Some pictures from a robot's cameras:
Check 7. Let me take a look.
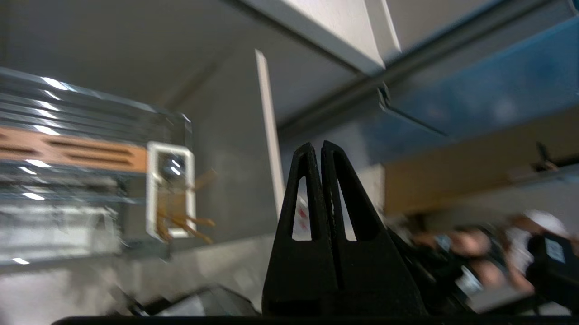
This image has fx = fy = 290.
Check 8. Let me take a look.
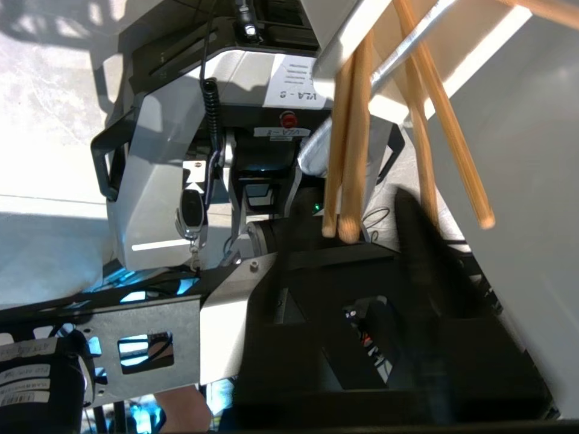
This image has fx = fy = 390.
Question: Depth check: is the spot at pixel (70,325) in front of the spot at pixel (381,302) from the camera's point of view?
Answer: yes

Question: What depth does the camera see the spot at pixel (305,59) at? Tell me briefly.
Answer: The depth is 55.6 centimetres.

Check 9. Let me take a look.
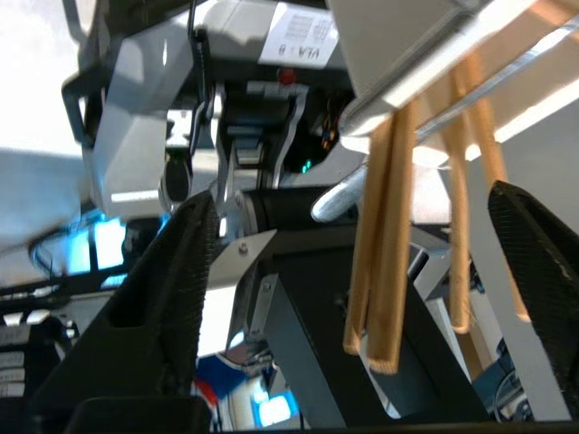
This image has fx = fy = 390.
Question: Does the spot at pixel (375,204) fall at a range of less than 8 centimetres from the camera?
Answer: no

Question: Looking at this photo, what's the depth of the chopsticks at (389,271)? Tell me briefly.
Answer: Somewhere near 11.2 centimetres.

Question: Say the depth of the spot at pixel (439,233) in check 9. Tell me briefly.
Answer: The spot at pixel (439,233) in check 9 sits about 51.5 centimetres away.

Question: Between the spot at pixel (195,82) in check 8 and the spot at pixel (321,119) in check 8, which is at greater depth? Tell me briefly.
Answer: Probably the spot at pixel (321,119) in check 8.

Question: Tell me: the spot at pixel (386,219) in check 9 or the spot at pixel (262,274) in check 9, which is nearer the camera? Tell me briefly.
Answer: The spot at pixel (386,219) in check 9, I think.

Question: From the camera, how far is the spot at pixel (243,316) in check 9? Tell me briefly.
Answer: 45.6 centimetres or so.

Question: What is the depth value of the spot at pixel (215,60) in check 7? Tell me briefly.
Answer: 51.8 centimetres.

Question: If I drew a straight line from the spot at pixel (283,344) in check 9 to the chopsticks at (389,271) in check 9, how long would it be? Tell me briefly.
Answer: Roughly 34.1 centimetres in a straight line.

